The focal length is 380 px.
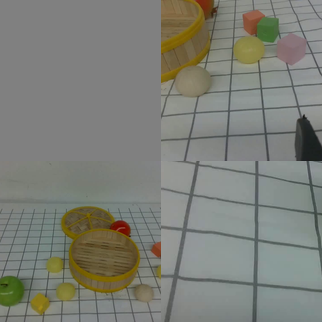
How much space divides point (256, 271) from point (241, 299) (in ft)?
0.082

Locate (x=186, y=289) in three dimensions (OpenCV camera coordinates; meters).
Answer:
(-0.032, 0.029, 0.238)

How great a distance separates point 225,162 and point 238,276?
0.403 feet

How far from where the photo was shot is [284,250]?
273 mm

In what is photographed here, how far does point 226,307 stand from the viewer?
0.762ft

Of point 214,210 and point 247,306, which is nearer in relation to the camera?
point 247,306

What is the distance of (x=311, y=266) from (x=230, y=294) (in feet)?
0.204

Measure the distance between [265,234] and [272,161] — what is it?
0.315 feet

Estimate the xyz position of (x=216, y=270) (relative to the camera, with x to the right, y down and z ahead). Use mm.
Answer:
(-16, 19, 252)

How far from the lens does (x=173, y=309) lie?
0.746 feet

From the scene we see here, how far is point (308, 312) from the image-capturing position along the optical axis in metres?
0.237

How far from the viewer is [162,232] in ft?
0.880

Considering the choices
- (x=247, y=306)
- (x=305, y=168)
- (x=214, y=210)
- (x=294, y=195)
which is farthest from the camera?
(x=305, y=168)

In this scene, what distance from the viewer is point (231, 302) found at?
23.6cm

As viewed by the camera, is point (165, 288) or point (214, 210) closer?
point (165, 288)

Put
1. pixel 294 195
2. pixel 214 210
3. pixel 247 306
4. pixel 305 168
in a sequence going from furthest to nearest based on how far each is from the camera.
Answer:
pixel 305 168 > pixel 294 195 > pixel 214 210 > pixel 247 306

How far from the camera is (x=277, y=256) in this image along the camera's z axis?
0.878 ft

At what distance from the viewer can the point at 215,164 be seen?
33.2 cm

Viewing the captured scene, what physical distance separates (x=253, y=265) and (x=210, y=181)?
0.090m

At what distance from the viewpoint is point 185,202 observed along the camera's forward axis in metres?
0.293

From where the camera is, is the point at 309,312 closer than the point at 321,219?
Yes

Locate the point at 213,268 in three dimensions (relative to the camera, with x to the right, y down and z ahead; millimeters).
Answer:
(-18, 17, 252)

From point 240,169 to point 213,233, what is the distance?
0.082 meters
